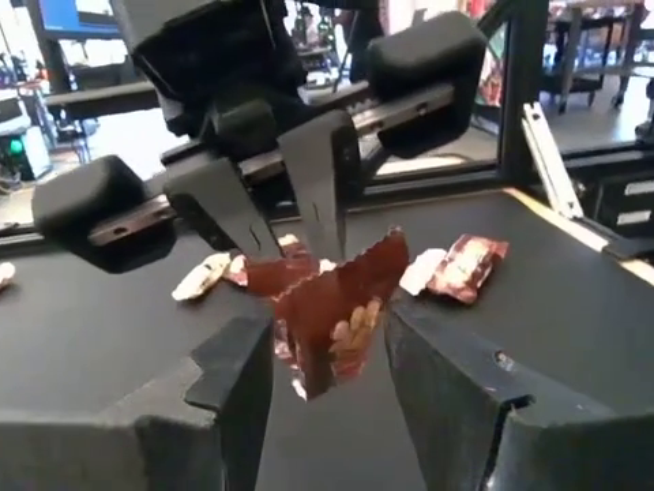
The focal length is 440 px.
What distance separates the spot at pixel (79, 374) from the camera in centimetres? 31.8
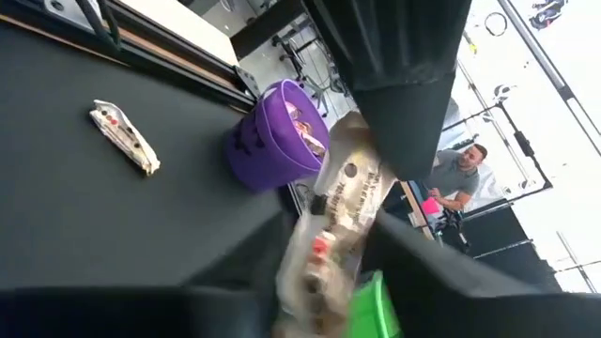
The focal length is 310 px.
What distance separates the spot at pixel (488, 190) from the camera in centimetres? 357.5
